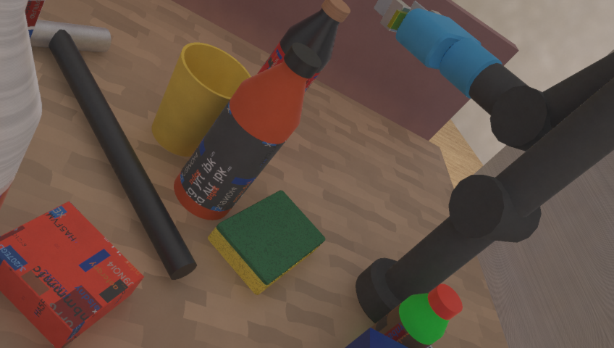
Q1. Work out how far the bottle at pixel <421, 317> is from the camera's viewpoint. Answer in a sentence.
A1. It's 52.4cm away.

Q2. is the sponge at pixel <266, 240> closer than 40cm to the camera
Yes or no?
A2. no

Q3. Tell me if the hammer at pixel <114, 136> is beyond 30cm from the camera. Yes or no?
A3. yes

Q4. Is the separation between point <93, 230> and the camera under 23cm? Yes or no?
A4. no

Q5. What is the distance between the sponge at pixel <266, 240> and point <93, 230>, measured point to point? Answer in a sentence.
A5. It comes to 17.1cm.

